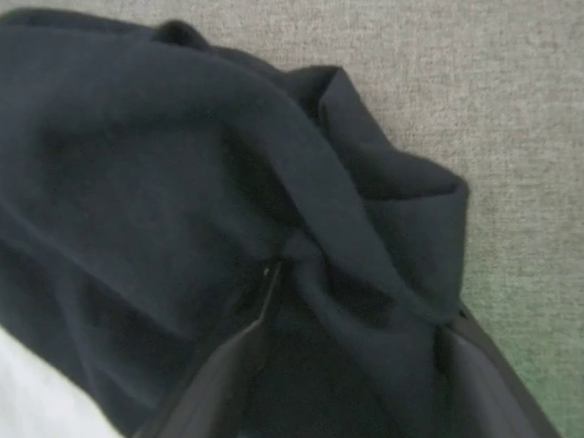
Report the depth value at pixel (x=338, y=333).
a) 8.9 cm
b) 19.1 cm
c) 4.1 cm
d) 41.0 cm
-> a
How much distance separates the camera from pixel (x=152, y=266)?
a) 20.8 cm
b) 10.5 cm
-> b
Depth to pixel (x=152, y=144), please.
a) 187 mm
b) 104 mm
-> b
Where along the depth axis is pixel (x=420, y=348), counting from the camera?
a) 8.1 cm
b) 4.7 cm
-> a
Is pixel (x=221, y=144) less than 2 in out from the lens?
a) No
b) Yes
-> a
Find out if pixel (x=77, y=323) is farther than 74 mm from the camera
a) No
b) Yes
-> b
